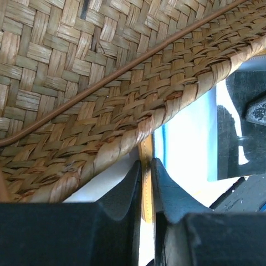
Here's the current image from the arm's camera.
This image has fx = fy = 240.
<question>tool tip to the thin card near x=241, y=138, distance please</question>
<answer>85 mm</answer>
